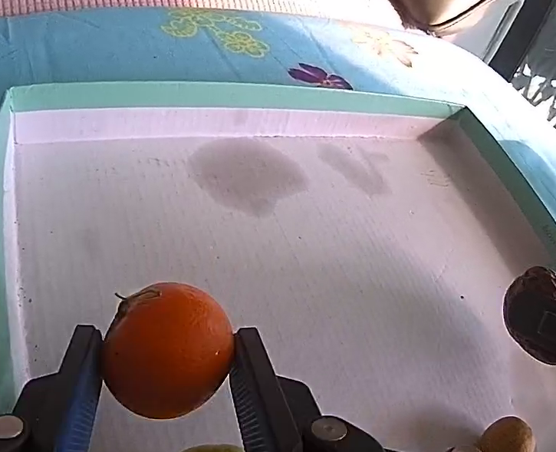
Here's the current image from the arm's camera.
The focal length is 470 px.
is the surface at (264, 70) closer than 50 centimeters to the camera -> Yes
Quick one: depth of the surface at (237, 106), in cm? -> About 23.3 centimeters
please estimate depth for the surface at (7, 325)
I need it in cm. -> About 11.5 centimeters
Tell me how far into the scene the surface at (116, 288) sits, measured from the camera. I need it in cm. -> About 16.4 centimeters
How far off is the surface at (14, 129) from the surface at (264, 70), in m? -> About 0.172 meters
